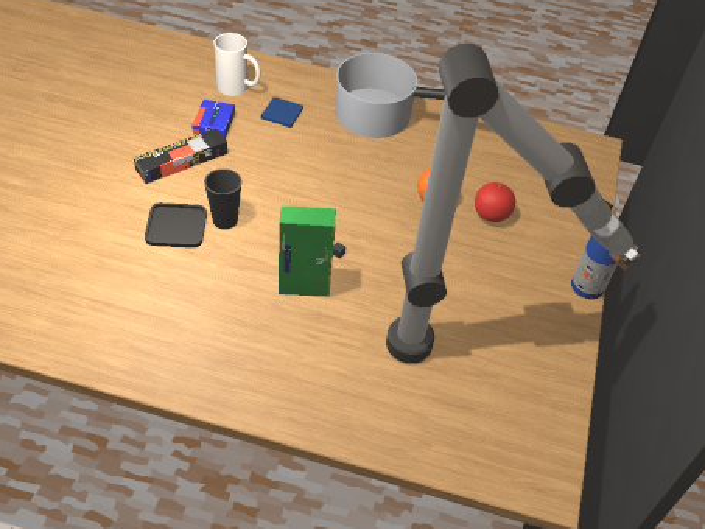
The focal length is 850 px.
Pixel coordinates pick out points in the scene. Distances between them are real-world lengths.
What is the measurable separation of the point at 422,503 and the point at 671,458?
1.231 metres

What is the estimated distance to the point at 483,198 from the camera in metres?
1.628

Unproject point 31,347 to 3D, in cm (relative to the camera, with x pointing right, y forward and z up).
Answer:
(-52.6, 141.0, -13.7)

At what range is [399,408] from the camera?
54.56 inches

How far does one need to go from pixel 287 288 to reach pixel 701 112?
31.14 inches

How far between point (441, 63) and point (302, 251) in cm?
48.5

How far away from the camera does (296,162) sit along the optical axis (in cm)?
173.9

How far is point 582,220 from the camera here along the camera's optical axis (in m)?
1.231

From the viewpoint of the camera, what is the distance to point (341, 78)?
72.13 inches

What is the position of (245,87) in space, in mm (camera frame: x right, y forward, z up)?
(-233, 1861, 384)

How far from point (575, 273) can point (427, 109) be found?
53.6cm

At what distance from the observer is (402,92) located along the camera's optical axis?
6.153ft

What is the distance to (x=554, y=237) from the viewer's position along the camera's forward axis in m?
1.659

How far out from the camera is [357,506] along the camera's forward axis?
7.410 ft

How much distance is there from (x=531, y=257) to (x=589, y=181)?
493mm

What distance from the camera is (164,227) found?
1.595m

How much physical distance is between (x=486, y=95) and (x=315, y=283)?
0.580 meters

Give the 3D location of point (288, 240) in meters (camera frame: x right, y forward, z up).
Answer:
(-0.105, 1.407, 0.040)
